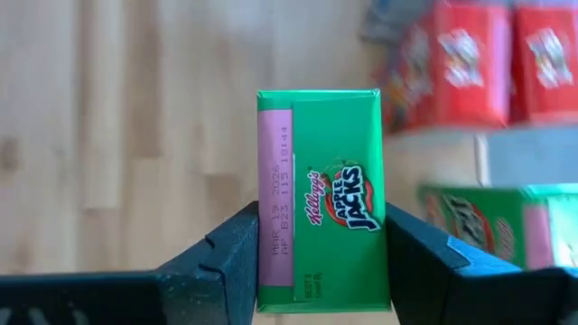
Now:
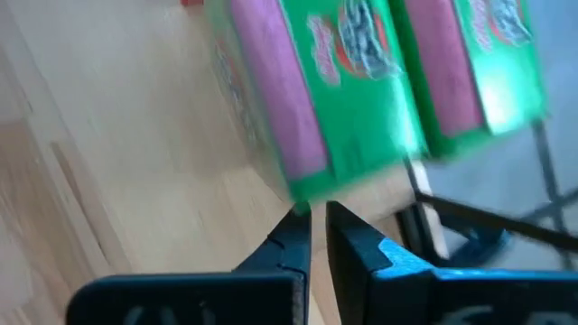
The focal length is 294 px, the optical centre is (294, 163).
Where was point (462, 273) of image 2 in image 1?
on the gripper
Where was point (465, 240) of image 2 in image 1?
out of view
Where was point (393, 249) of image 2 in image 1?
on the gripper
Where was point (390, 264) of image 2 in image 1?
on the gripper
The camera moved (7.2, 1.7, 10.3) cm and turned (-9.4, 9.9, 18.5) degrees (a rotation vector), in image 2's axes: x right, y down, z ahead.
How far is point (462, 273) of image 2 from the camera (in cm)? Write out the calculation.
In image 1: it moves with the camera, so can't triangulate
Estimated depth ≈ 3.7 cm
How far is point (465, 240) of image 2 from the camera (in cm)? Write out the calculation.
In image 1: out of view, so can't triangulate
Estimated depth ≈ 26.2 cm
